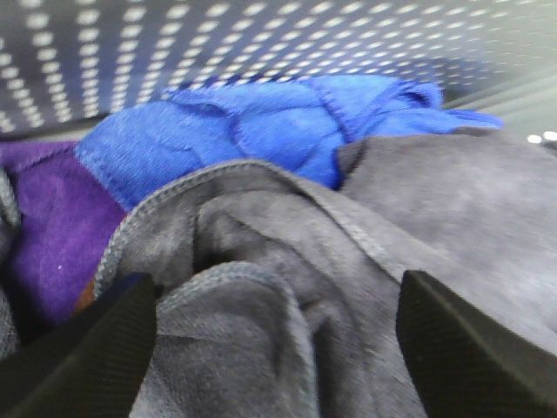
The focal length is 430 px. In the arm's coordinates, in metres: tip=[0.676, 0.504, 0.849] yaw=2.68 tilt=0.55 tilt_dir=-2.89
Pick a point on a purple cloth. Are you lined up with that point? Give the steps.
Purple cloth: pixel (70, 218)
Spot straight below the gripper: (276, 303)
Error right in the image ≈ -0.051 m
Error up in the image ≈ 0.018 m
Image right, in the arm's axes = (cos(yaw), sin(yaw)) = (cos(2.68), sin(2.68)) = (-0.895, 0.445)
Image up, in the arm's axes = (-sin(yaw), cos(yaw)) = (-0.445, -0.895)
Move = error right · image right + error up · image up = -0.051 · (-0.895, 0.445) + 0.018 · (-0.445, -0.895) = (0.038, -0.039) m
Goal = tip + move = (0.676, 0.504) + (0.038, -0.039) = (0.714, 0.465) m
Distance to move = √(0.038² + (-0.039)²) = 0.054 m
Lined up (within 0.02 m)? 0.054 ≥ 0.02, so no
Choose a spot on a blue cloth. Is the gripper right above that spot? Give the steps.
Blue cloth: pixel (292, 124)
Spot straight below the gripper: (276, 303)
Error right in the image ≈ 0.038 m
Error up in the image ≈ 0.061 m
Image right, in the arm's axes = (cos(yaw), sin(yaw)) = (cos(2.68), sin(2.68)) = (-0.895, 0.445)
Image up, in the arm's axes = (-sin(yaw), cos(yaw)) = (-0.445, -0.895)
Move = error right · image right + error up · image up = 0.038 · (-0.895, 0.445) + 0.061 · (-0.445, -0.895) = (-0.061, -0.038) m
Goal = tip + move = (0.676, 0.504) + (-0.061, -0.038) = (0.615, 0.466) m
Distance to move = √((-0.061)² + (-0.038)²) = 0.072 m
Lined up (within 0.02 m)? 0.072 ≥ 0.02, so no
